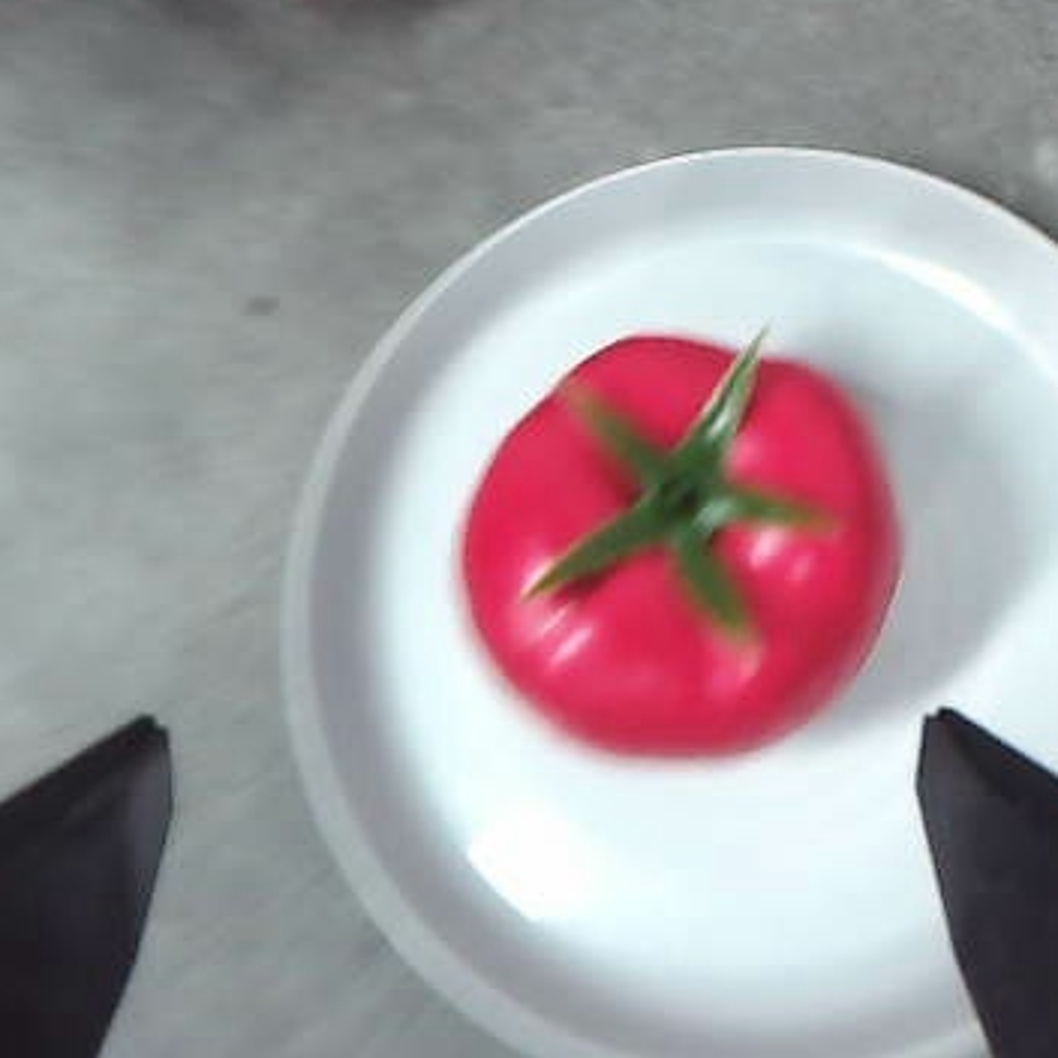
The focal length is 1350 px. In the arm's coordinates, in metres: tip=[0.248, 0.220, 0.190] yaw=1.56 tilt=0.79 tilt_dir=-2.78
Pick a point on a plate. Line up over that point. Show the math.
Plate: pixel (704, 933)
Going straight down, the gripper lands at: (819, 853)
Error right in the picture ≈ -0.024 m
Error up in the picture ≈ -0.014 m
Picture right, in the arm's axes = (cos(yaw), sin(yaw)) = (cos(1.56), sin(1.56)) = (0.011, 1.000)
Picture up, in the arm's axes = (-sin(yaw), cos(yaw)) = (-1.000, 0.011)
Move = error right × picture right + error up × picture up = -0.024 × (0.011, 1.000) + (-0.014) × (-1.000, 0.011) = (0.014, -0.024) m
New position = tip + move = (0.248, 0.220) + (0.014, -0.024) = (0.262, 0.196) m
Length of the move = √(0.014² + (-0.024)²) = 0.028 m
Lined up before the move (within 0.02 m)? 0.028 ≥ 0.02, so no
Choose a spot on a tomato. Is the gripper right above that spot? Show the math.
Tomato: pixel (683, 539)
Going straight down, the gripper lands at: (819, 853)
Error right in the picture ≈ -0.012 m
Error up in the picture ≈ 0.049 m
Picture right, in the arm's axes = (cos(yaw), sin(yaw)) = (cos(1.56), sin(1.56)) = (0.011, 1.000)
Picture up, in the arm's axes = (-sin(yaw), cos(yaw)) = (-1.000, 0.011)
Move = error right × picture right + error up × picture up = -0.012 × (0.011, 1.000) + 0.049 × (-1.000, 0.011) = (-0.049, -0.011) m
New position = tip + move = (0.248, 0.220) + (-0.049, -0.011) = (0.199, 0.209) m
Length of the move = √((-0.049)² + (-0.011)²) = 0.050 m
Lined up (within 0.02 m)? 0.050 ≥ 0.02, so no
